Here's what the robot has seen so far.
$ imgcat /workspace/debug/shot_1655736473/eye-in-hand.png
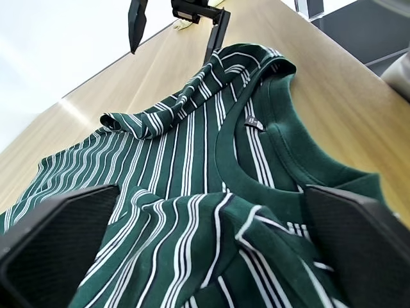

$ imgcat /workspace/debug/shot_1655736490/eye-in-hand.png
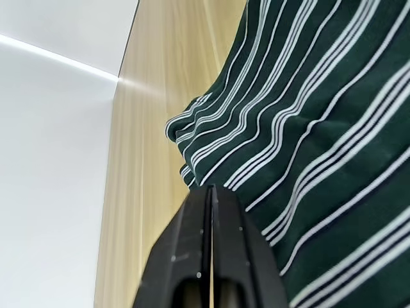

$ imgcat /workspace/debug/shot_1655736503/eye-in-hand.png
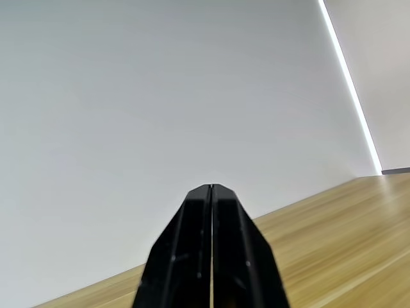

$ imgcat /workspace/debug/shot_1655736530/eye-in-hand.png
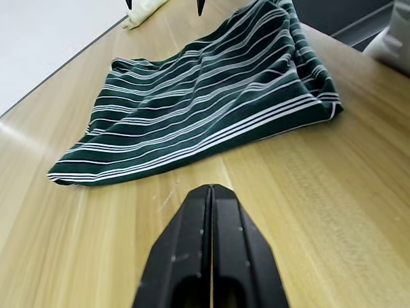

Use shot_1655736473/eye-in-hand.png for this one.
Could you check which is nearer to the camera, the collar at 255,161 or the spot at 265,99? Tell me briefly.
The collar at 255,161.
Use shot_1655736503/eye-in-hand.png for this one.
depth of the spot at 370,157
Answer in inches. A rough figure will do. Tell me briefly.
It's about 33 inches away.
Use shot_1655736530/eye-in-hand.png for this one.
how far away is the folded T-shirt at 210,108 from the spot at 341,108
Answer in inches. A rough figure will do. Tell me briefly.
~4 inches
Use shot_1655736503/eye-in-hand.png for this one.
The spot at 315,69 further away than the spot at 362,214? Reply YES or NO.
YES.
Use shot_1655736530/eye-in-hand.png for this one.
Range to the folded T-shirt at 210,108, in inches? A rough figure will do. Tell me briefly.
8 inches, roughly.
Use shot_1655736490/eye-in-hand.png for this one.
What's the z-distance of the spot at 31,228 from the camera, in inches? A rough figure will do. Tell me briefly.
Roughly 21 inches from the viewpoint.
